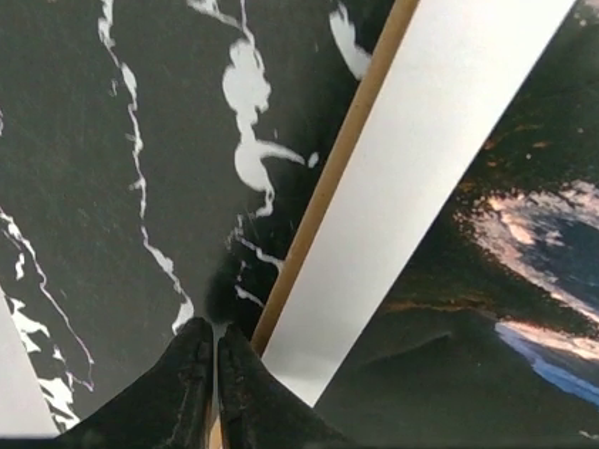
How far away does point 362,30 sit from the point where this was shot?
Approximately 9.3 centimeters.
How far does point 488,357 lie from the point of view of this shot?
Approximately 11.6 centimeters.
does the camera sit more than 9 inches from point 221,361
No.
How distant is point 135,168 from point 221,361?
Approximately 4.4 centimeters.
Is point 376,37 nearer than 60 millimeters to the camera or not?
No.
